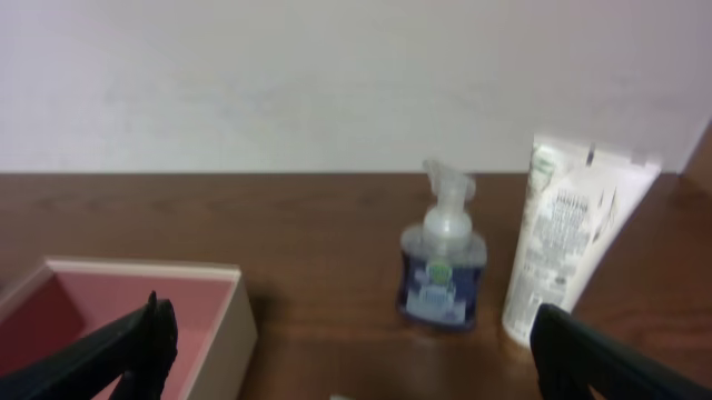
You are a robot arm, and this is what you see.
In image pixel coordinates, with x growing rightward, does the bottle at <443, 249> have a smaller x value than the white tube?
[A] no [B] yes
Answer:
[B]
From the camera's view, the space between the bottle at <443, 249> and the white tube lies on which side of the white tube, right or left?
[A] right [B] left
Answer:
[B]
